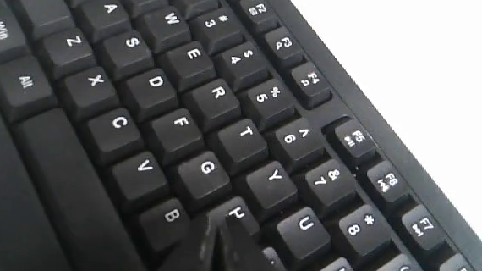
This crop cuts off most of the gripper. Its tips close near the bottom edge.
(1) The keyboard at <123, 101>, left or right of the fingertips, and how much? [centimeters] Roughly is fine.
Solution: 3 centimeters to the left.
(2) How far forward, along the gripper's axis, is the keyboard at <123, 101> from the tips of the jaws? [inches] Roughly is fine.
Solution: 2 inches.
